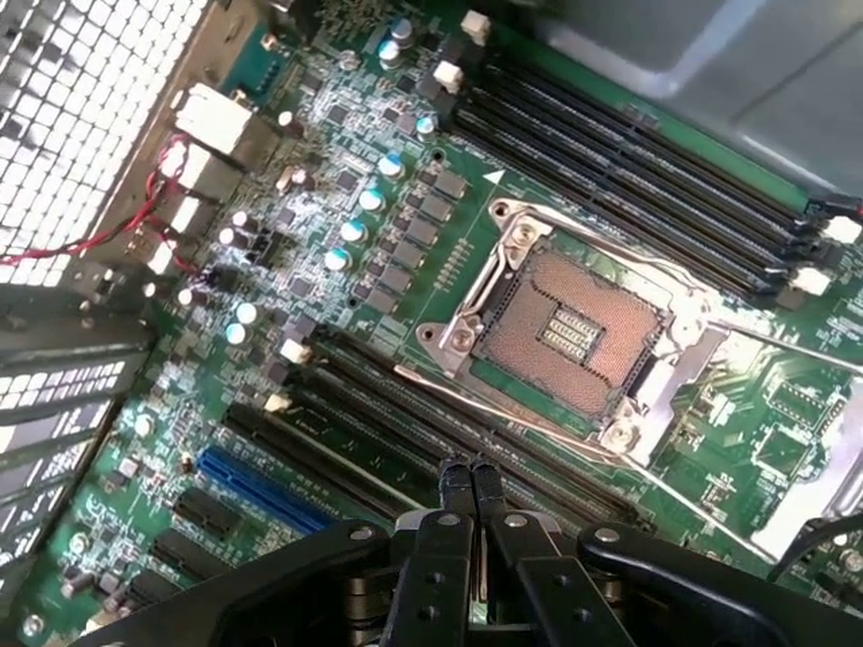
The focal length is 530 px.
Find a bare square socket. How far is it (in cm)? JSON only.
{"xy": [568, 332], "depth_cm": 20.4}
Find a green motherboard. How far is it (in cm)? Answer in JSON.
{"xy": [337, 188], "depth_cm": 21.1}
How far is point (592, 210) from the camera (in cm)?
19.9
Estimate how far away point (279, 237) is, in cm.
21.1
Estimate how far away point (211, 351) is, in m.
0.217
